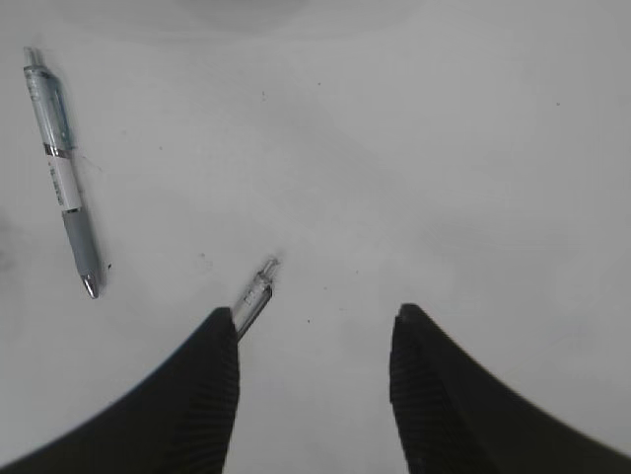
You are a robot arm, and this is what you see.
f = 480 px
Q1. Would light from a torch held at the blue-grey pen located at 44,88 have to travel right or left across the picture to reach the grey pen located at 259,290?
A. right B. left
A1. A

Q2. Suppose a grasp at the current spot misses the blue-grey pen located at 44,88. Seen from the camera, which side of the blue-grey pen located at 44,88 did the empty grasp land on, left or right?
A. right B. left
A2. A

